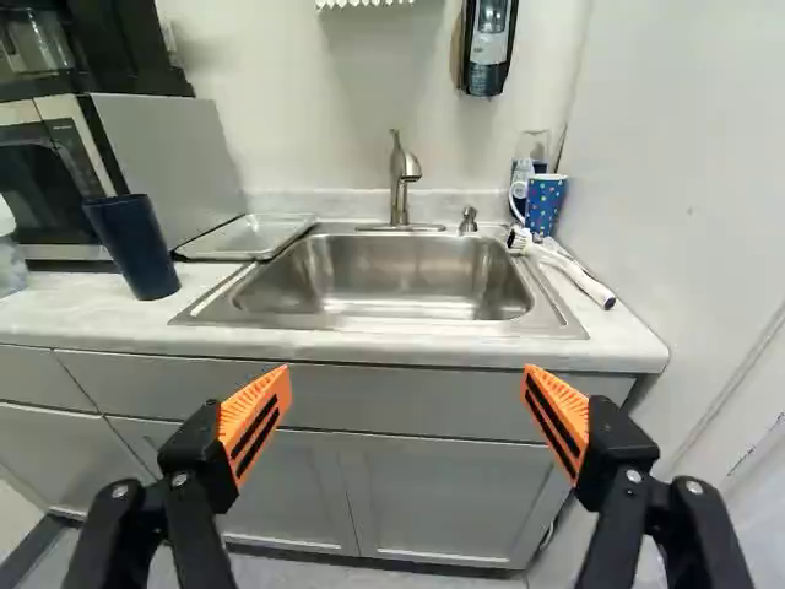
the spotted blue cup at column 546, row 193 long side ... 14.4 cm
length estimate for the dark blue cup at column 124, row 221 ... 16.7 cm
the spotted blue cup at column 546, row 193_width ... 7.6 cm
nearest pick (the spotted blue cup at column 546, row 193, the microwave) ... The microwave
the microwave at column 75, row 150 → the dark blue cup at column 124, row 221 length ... 19.2 cm
